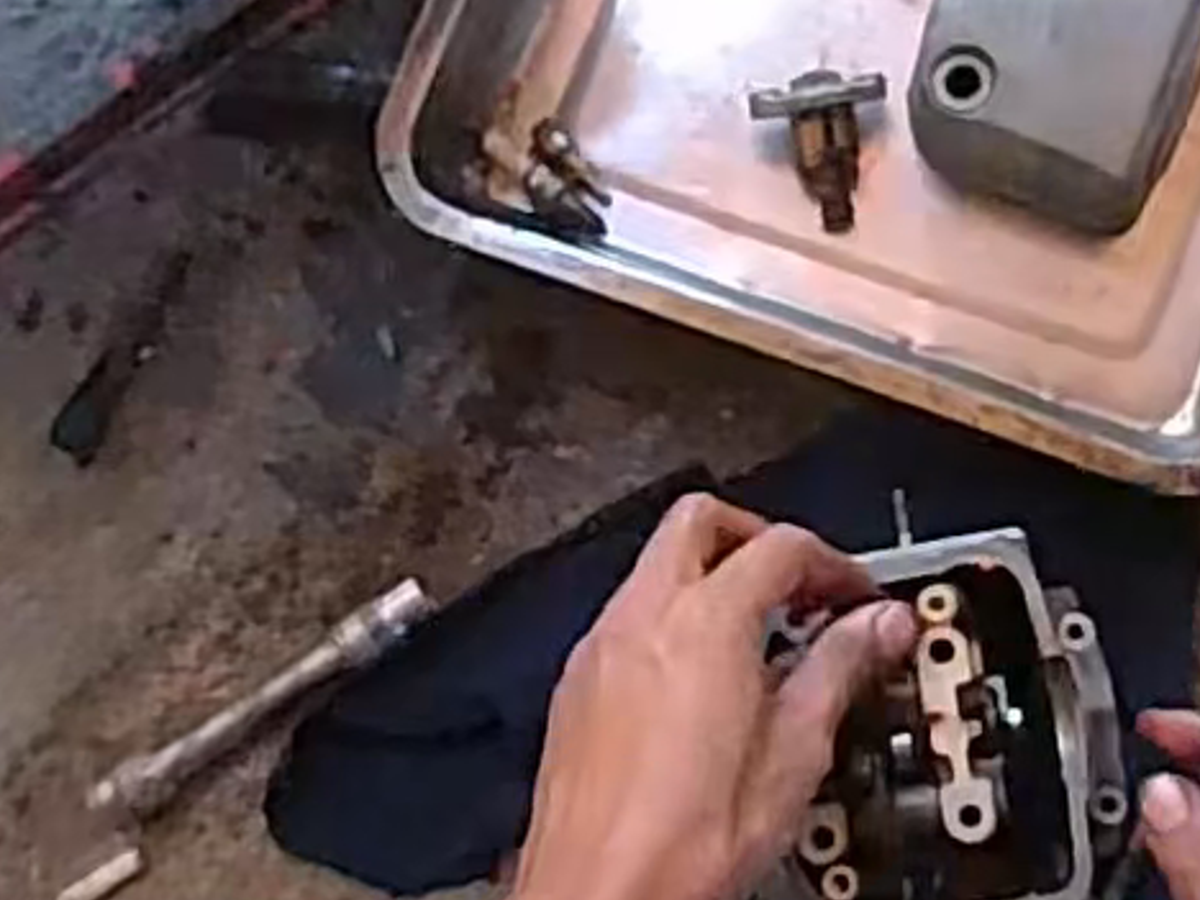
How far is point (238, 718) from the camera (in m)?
0.62
